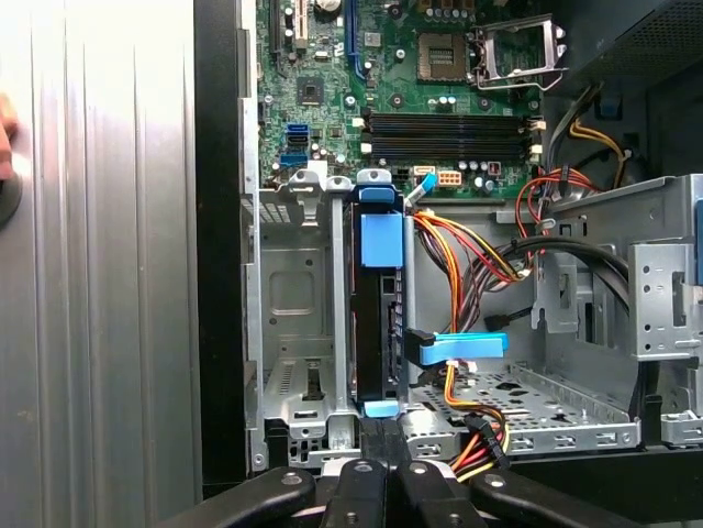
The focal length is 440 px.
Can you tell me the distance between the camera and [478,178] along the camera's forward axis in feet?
1.17

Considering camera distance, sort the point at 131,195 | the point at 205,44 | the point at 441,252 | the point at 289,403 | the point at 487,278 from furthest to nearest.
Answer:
the point at 131,195 → the point at 487,278 → the point at 441,252 → the point at 289,403 → the point at 205,44

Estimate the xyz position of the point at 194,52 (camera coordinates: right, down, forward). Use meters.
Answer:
(-0.069, -0.095, 0.189)

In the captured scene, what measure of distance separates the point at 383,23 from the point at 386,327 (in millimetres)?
272

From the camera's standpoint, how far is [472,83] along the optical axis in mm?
363

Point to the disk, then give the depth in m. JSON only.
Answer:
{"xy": [379, 303], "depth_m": 0.219}

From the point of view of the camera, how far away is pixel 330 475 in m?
0.11

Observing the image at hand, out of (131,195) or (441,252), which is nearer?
(441,252)

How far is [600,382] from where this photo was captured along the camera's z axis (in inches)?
11.96

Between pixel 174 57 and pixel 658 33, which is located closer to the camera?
pixel 658 33

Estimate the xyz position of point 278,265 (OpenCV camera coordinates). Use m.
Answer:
(-0.061, -0.003, 0.364)

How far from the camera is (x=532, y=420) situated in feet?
0.84

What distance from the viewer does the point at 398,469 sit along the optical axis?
0.377ft

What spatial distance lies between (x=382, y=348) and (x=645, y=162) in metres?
0.33

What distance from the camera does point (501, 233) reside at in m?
0.38

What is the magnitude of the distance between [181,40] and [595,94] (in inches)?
13.89

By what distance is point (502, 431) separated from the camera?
204 mm

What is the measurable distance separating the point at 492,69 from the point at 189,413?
1.252ft
